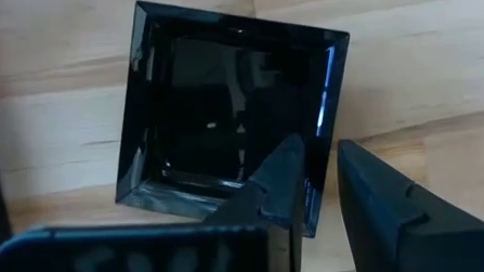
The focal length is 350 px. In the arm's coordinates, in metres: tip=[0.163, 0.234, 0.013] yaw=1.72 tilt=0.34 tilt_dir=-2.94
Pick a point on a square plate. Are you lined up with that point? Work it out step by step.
Square plate: at (231, 115)
Going straight down, the gripper lands at: (324, 153)
Offset right in the picture ≈ -0.031 m
Offset up in the picture ≈ 0.011 m
Picture right, in the arm's axes = (cos(yaw), sin(yaw)) = (cos(1.72), sin(1.72)) = (-0.149, 0.989)
Picture up, in the arm's axes = (-sin(yaw), cos(yaw)) = (-0.989, -0.149)
Move = offset right × picture right + offset up × picture up = -0.031 × (-0.149, 0.989) + 0.011 × (-0.989, -0.149) = (-0.006, -0.032) m
Target = tip + move = (0.163, 0.234) + (-0.006, -0.032) = (0.157, 0.202) m
Length of the move = √((-0.006)² + (-0.032)²) = 0.033 m
Lined up (within 0.02 m)? 0.033 ≥ 0.02, so no
